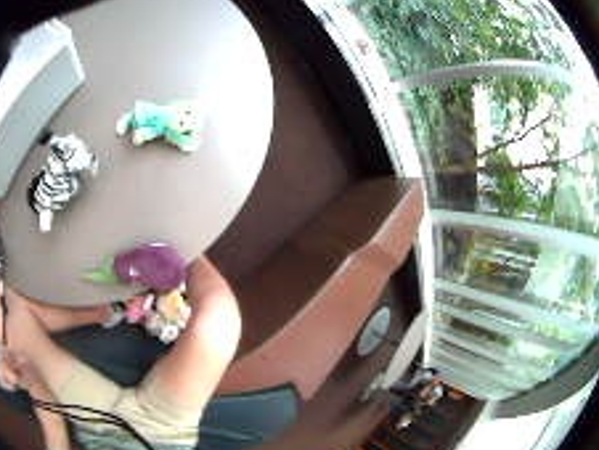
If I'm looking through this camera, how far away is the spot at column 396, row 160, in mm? 1152 millimetres
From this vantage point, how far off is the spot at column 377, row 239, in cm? 83.3 centimetres
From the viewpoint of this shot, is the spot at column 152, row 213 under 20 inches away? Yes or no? yes
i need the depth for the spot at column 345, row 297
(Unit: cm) 81.6 centimetres
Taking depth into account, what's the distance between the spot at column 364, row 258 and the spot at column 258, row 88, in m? 0.744 metres
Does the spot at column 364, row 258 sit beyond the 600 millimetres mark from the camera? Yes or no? yes
